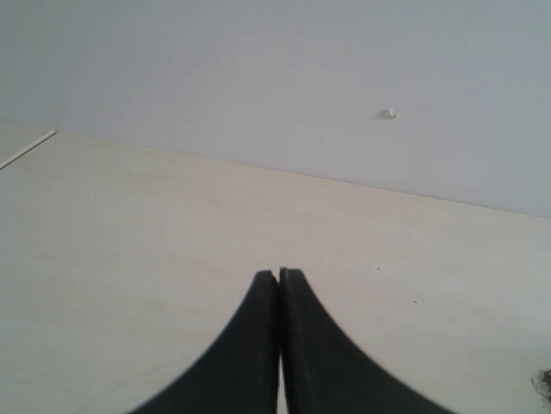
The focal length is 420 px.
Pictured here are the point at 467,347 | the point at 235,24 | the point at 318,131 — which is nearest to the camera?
the point at 467,347

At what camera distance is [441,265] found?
1.741 feet

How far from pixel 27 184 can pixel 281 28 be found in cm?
38.7

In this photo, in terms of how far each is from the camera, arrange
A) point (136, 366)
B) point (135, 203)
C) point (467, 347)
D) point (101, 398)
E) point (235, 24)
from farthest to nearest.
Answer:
point (235, 24)
point (135, 203)
point (467, 347)
point (136, 366)
point (101, 398)

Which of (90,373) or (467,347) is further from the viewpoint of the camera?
(467,347)

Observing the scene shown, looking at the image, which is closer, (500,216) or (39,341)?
(39,341)

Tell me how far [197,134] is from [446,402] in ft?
1.60

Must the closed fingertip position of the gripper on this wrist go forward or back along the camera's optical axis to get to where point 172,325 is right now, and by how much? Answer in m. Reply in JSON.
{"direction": "forward", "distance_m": 0.259}

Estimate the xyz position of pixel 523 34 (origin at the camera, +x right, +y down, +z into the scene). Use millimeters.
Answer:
(329, -201, 565)

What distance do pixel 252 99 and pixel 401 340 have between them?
0.39m

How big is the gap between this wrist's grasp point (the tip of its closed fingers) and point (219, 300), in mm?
310

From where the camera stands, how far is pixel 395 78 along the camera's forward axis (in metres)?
0.60

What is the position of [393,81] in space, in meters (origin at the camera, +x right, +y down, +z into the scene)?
(0.171, -0.151, 0.607)

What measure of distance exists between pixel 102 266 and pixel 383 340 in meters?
0.28

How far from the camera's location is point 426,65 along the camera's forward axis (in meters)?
0.59

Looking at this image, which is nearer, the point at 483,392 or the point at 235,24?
the point at 483,392

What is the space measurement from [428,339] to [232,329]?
38.3 centimetres

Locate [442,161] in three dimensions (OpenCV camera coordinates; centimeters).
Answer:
(26.5, -4.1, 66.8)

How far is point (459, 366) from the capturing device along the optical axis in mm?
389

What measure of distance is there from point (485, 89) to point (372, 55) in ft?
0.55

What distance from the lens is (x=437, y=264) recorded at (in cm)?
53.1

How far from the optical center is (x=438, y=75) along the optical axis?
599 millimetres

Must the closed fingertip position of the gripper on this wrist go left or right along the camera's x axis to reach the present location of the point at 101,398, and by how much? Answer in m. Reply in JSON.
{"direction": "left", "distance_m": 0.126}

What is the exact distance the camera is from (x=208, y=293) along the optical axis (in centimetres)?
42.1

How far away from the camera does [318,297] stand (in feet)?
1.45

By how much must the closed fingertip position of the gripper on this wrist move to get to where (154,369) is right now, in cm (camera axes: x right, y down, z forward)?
(-9.6, 11.1, 21.7)

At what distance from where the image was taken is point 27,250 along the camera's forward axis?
433mm
